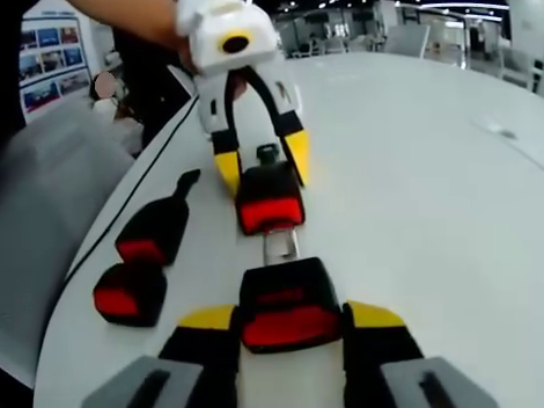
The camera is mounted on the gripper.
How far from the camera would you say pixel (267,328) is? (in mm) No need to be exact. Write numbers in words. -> one hundred two millimetres
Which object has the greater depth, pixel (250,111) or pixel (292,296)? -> pixel (250,111)
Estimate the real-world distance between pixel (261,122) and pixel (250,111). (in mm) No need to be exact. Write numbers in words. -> ninety-one millimetres
